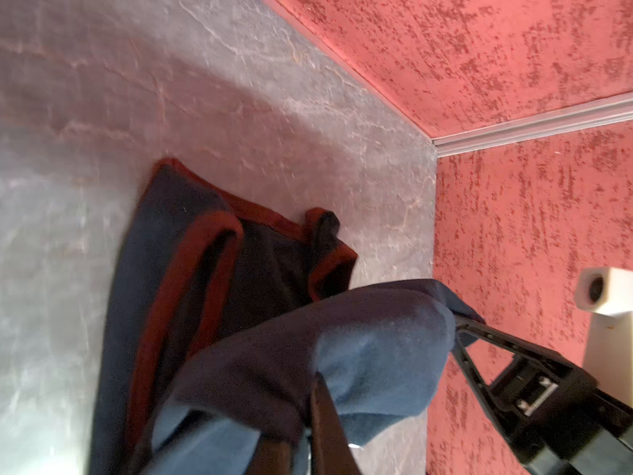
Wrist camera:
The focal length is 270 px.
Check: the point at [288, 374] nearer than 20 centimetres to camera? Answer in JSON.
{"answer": true}
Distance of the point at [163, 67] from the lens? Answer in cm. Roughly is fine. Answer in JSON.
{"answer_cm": 20}
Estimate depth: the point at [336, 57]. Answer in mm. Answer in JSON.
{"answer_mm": 347}
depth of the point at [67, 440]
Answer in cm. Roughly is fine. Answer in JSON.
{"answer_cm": 16}
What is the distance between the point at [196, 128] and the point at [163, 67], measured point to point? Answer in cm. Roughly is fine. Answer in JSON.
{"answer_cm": 4}
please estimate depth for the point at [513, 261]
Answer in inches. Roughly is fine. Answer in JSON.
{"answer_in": 22}
